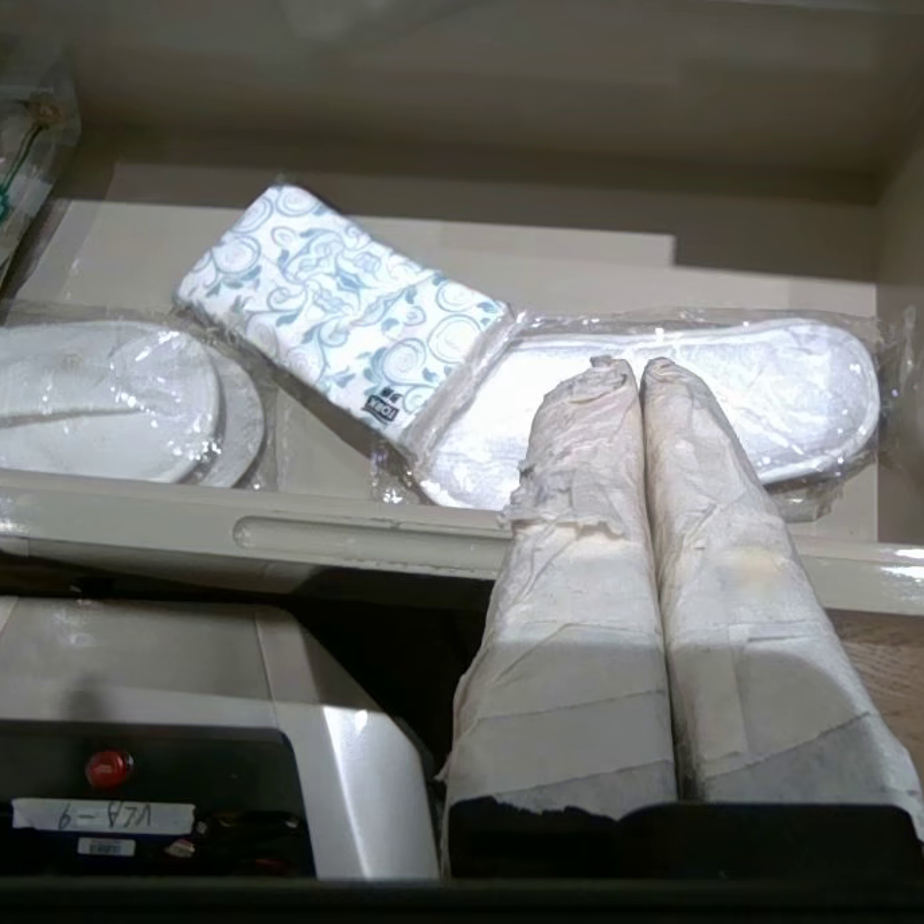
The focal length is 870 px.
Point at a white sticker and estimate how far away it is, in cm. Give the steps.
Position in the image: (39, 814)
Opposite edges: (13, 812), (192, 820)
Apparent size = sqrt((192 - 13)^2 + (820 - 812)^2) = 179 px
Actual size ≈ 12.6 cm
Distance from the camera = focal length * actual size / apparent size = 870 * 12.6 / 179 = 61.2 cm
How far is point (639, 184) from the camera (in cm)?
56.5
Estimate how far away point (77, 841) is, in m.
0.60
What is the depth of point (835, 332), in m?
0.50
